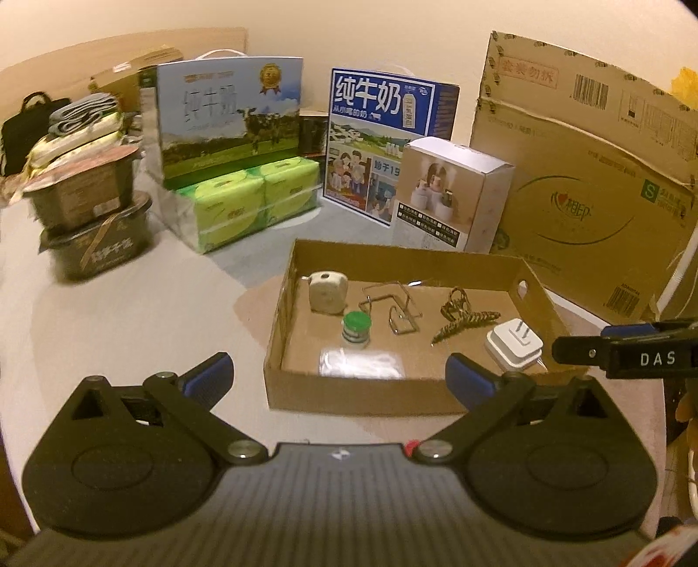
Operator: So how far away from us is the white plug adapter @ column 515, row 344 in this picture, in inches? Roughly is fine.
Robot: Roughly 13 in.
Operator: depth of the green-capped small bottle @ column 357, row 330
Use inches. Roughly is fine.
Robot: Roughly 13 in.
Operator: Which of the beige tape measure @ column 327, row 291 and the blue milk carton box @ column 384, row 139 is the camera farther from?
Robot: The blue milk carton box.
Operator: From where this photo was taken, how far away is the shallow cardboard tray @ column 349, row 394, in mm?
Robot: Roughly 262 mm.
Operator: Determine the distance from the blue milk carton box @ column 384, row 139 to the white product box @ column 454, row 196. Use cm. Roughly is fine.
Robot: Roughly 19 cm.
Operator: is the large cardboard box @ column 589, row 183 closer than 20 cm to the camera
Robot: No.
